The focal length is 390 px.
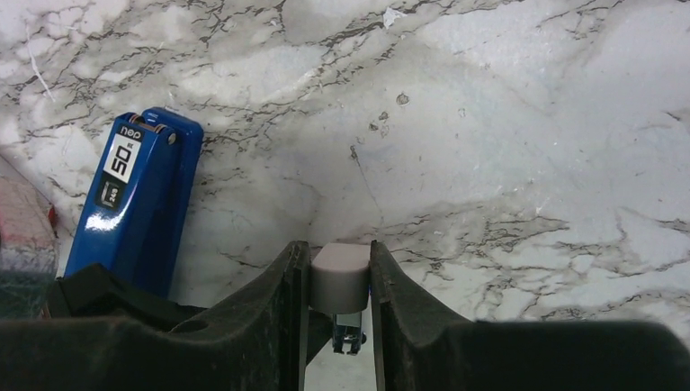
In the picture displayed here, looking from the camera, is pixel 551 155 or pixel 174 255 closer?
pixel 551 155

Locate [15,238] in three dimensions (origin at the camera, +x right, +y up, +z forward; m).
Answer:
(-0.062, -0.008, 0.074)

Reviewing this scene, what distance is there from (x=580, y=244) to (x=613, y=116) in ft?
0.203

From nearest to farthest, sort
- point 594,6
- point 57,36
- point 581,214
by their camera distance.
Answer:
point 594,6
point 581,214
point 57,36

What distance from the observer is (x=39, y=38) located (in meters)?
0.212

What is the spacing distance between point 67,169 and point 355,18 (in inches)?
7.30

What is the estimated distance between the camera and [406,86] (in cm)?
18.5

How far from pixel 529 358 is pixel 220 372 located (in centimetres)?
3.7

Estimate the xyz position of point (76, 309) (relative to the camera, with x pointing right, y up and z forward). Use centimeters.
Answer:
(-8.3, -3.5, 12.1)

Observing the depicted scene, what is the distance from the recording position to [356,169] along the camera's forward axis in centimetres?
19.9

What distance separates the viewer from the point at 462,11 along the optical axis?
17.3 cm

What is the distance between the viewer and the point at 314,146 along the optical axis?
200 millimetres

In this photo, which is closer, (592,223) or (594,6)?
(594,6)

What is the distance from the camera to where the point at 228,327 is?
0.233 feet

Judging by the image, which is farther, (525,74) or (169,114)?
(169,114)

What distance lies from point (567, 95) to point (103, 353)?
195mm

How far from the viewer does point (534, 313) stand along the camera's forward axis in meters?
0.200

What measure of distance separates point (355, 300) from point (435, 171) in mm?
85

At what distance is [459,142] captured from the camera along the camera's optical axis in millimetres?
187

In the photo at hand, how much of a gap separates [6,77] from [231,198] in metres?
0.144

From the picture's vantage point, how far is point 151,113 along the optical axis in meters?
0.190

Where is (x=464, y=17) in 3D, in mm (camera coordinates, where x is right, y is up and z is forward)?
(54, 80, 174)

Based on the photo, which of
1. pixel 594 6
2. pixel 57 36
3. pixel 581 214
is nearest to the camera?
pixel 594 6
